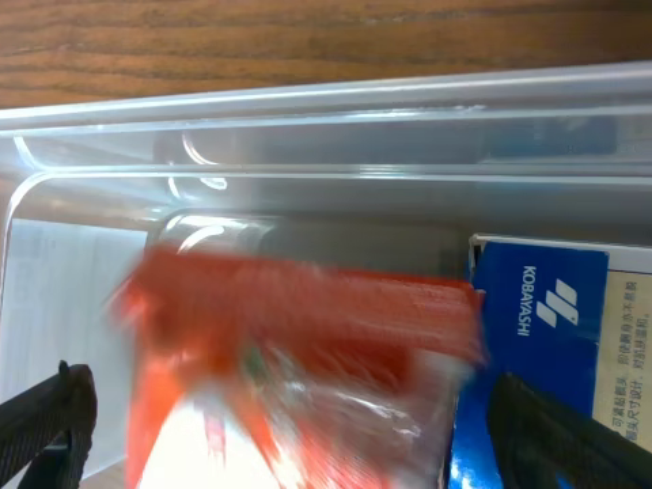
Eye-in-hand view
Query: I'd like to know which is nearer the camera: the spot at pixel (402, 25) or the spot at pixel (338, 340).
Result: spot at pixel (338, 340)
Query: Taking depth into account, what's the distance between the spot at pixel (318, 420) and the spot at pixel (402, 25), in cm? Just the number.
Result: 13.1
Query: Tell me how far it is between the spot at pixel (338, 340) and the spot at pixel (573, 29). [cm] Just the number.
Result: 11.7
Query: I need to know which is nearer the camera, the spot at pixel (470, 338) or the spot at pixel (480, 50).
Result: spot at pixel (470, 338)
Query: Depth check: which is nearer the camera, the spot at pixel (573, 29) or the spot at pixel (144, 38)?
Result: spot at pixel (573, 29)
